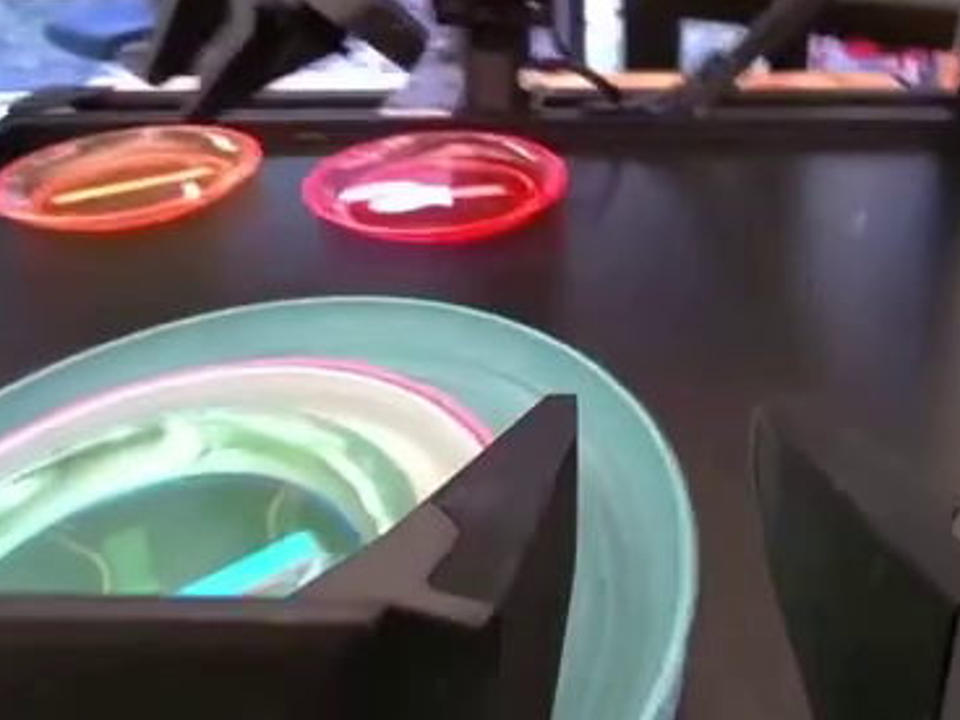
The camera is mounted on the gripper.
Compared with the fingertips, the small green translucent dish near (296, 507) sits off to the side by 10.4 centimeters left.
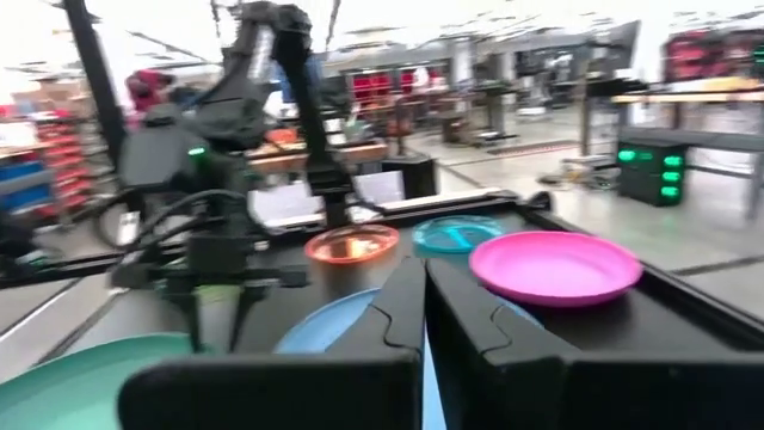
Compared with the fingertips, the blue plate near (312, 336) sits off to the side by 8.6 centimeters left.
